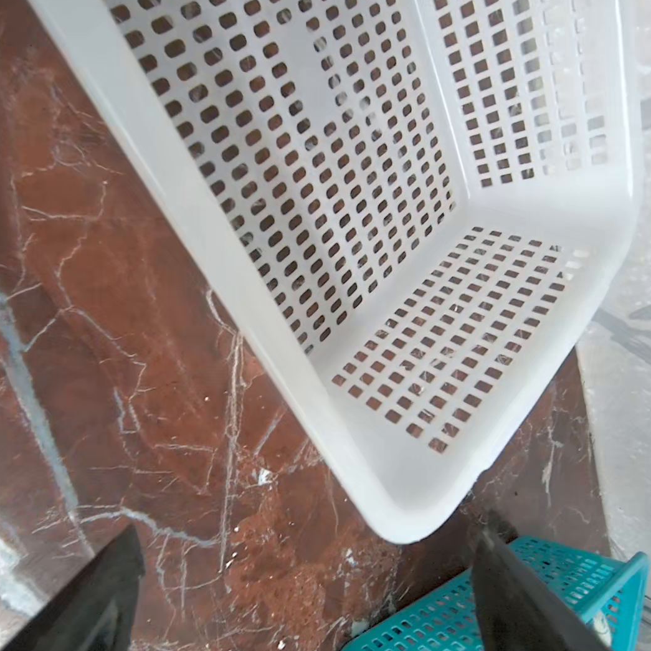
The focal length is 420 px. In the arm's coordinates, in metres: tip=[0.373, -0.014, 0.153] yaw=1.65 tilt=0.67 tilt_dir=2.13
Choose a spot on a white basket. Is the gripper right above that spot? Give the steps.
White basket: at (370, 114)
Spot straight below the gripper: (132, 385)
Gap right in the image ≈ 0.149 m
Gap up in the image ≈ 0.139 m
Image right, in the arm's axes = (cos(yaw), sin(yaw)) = (cos(1.65), sin(1.65)) = (-0.079, 0.997)
Image up, in the arm's axes = (-sin(yaw), cos(yaw)) = (-0.997, -0.079)
Move = gap right × image right + gap up × image up = 0.149 × (-0.079, 0.997) + 0.139 × (-0.997, -0.079) = (-0.150, 0.138) m
Goal = tip + move = (0.373, -0.014) + (-0.150, 0.138) = (0.223, 0.124) m
Length of the move = √((-0.150)² + 0.138²) = 0.204 m
Lined up (within 0.02 m)? 0.204 ≥ 0.02, so no
